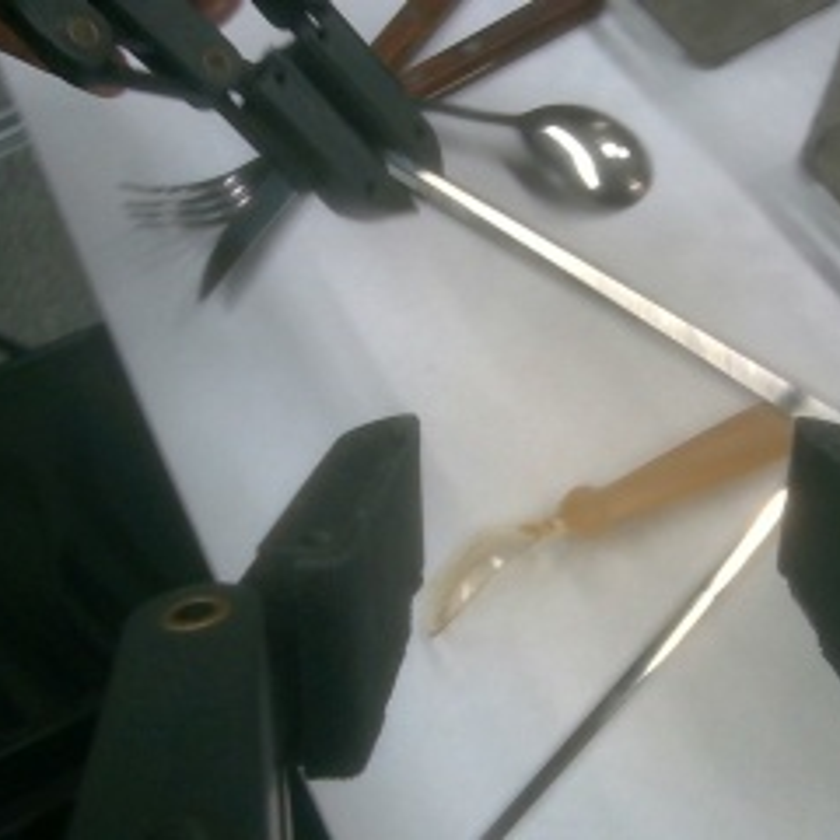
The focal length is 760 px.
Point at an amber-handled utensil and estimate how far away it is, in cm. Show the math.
Position in the image: (743, 446)
Endpoints: (432, 597), (789, 418)
Size in pixels = √((789 − 432)² + (597 − 418)²) = 399 px
Physical size ≈ 11.9 cm
Depth = focal length × physical size / size in pixels = 760 × 11.9 / 399 = 22.7 cm
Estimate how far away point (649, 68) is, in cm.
29.9
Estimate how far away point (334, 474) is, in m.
0.085
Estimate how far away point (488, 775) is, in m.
0.205
